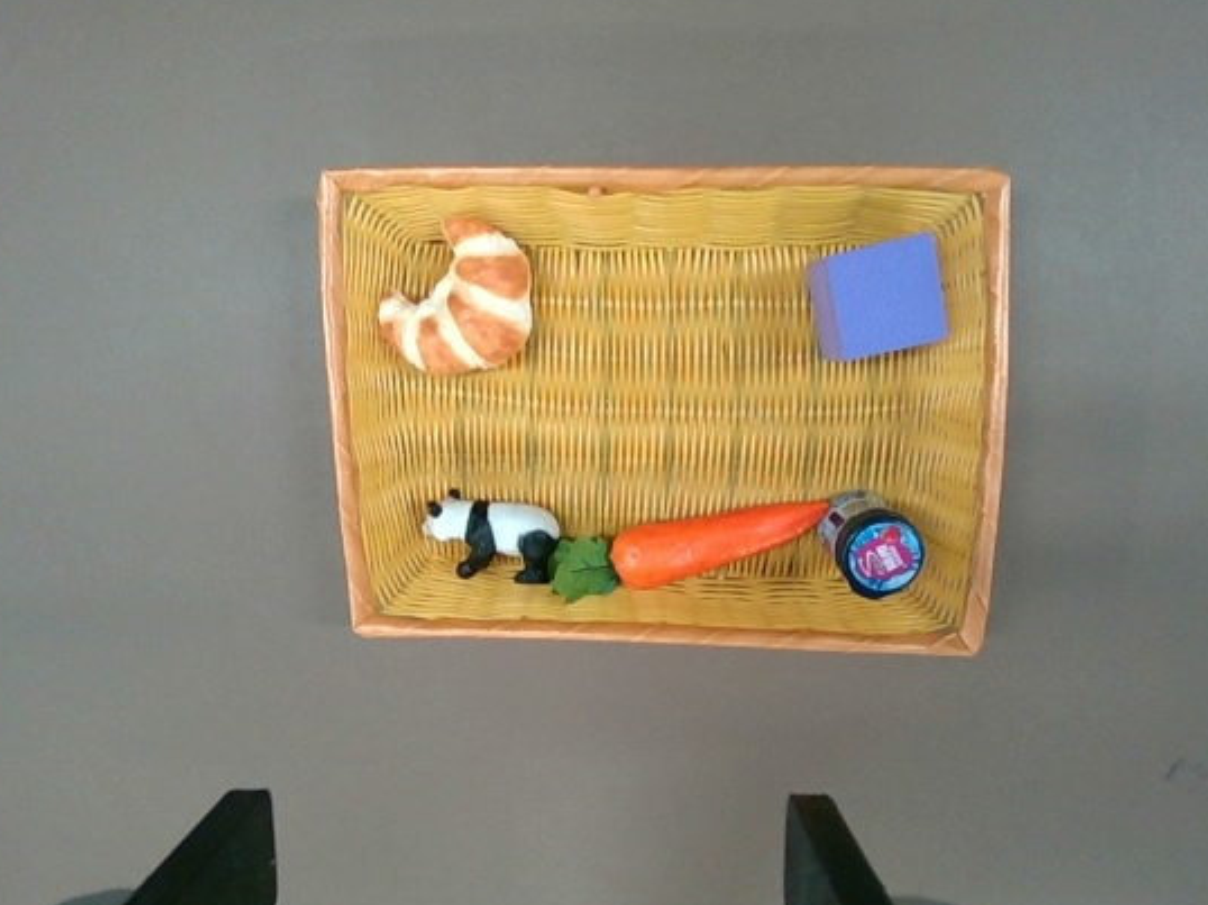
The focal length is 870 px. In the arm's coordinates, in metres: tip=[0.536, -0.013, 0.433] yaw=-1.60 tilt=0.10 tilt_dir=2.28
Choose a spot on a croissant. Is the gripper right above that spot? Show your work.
Croissant: at (470, 326)
Spot straight below the gripper: (616, 509)
Error right in the image ≈ -0.085 m
Error up in the image ≈ 0.120 m
Image right, in the arm's axes = (cos(yaw), sin(yaw)) = (cos(-1.60), sin(-1.60)) = (-0.029, -1.000)
Image up, in the arm's axes = (-sin(yaw), cos(yaw)) = (1.000, -0.029)
Move = error right × image right + error up × image up = -0.085 × (-0.029, -1.000) + 0.120 × (1.000, -0.029) = (0.122, 0.082) m
New position = tip + move = (0.536, -0.013) + (0.122, 0.082) = (0.658, 0.069) m
Distance to move = √(0.122² + 0.082²) = 0.147 m
Lined up (within 0.02 m)? 0.147 ≥ 0.02, so no
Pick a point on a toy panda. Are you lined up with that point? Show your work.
Toy panda: at (524, 531)
Spot straight below the gripper: (616, 509)
Error right in the image ≈ -0.059 m
Error up in the image ≈ -0.009 m
Image right, in the arm's axes = (cos(yaw), sin(yaw)) = (cos(-1.60), sin(-1.60)) = (-0.029, -1.000)
Image up, in the arm's axes = (-sin(yaw), cos(yaw)) = (1.000, -0.029)
Move = error right × image right + error up × image up = -0.059 × (-0.029, -1.000) + (-0.009) × (1.000, -0.029) = (-0.007, 0.059) m
New position = tip + move = (0.536, -0.013) + (-0.007, 0.059) = (0.529, 0.046) m
Distance to move = √((-0.007)² + 0.059²) = 0.059 m
Lined up (within 0.02 m)? 0.059 ≥ 0.02, so no
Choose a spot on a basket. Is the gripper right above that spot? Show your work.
Basket: at (670, 394)
Spot straight below the gripper: (616, 509)
Error right in the image ≈ 0.036 m
Error up in the image ≈ 0.076 m
Image right, in the arm's axes = (cos(yaw), sin(yaw)) = (cos(-1.60), sin(-1.60)) = (-0.029, -1.000)
Image up, in the arm's axes = (-sin(yaw), cos(yaw)) = (1.000, -0.029)
Move = error right × image right + error up × image up = 0.036 × (-0.029, -1.000) + 0.076 × (1.000, -0.029) = (0.075, -0.038) m
New position = tip + move = (0.536, -0.013) + (0.075, -0.038) = (0.611, -0.051) m
Distance to move = √(0.075² + (-0.038)²) = 0.084 m
Lined up (within 0.02 m)? 0.084 ≥ 0.02, so no
